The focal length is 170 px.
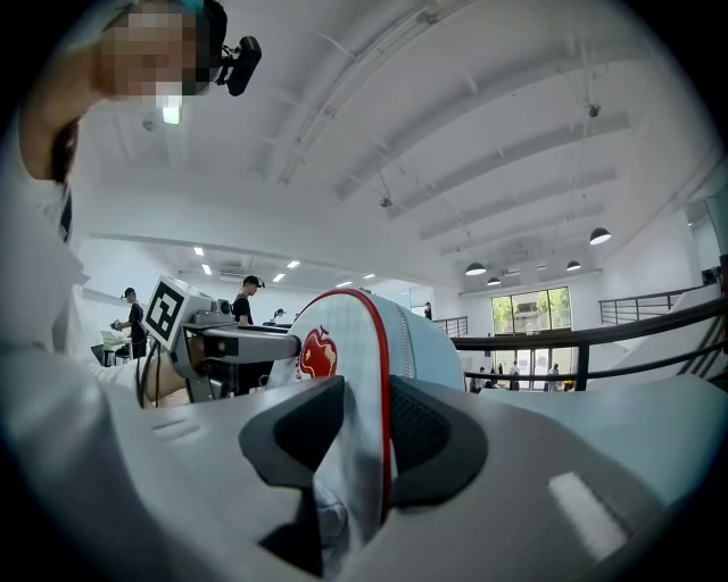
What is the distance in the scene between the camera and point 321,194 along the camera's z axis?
10.302 ft

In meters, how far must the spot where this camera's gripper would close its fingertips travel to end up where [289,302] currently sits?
7.991

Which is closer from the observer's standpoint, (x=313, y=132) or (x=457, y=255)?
(x=313, y=132)

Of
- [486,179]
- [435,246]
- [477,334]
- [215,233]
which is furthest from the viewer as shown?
[477,334]

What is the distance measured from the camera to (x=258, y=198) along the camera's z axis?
2.382 meters

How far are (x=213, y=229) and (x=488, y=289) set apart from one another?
9.153m

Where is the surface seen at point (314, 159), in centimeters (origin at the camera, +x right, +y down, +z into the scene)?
(-80.5, -213.8, 237.7)

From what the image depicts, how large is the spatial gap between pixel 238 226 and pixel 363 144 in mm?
2306

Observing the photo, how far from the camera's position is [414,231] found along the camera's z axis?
16.768 feet

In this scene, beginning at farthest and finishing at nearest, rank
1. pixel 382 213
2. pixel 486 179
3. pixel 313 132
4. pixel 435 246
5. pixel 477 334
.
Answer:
pixel 477 334 > pixel 435 246 > pixel 382 213 > pixel 486 179 > pixel 313 132

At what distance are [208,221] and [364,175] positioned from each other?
8.723ft

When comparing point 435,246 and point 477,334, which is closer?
point 435,246

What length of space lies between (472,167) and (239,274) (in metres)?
8.410

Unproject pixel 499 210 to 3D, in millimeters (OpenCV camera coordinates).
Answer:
(3533, -2051, 3550)

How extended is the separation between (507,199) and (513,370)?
7.000 m

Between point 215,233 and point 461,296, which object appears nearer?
point 215,233

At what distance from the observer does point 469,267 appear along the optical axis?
399.1 cm

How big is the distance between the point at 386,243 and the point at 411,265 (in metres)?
1.122

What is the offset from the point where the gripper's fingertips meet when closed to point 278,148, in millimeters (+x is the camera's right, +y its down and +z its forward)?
(-1201, -2057, 1773)

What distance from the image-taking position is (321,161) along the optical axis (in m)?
2.455

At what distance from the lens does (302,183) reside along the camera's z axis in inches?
112.44

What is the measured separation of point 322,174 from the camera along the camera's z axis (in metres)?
2.754

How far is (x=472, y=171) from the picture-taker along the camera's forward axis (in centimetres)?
268.2

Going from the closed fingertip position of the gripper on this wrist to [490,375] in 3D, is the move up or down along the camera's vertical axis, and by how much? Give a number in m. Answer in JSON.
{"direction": "down", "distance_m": 0.496}

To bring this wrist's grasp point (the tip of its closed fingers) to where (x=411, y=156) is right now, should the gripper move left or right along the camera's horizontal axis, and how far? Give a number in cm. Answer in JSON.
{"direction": "right", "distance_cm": 84.1}

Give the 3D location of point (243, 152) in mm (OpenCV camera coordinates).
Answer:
(-1818, -2086, 1885)

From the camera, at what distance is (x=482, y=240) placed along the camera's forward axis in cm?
508.6
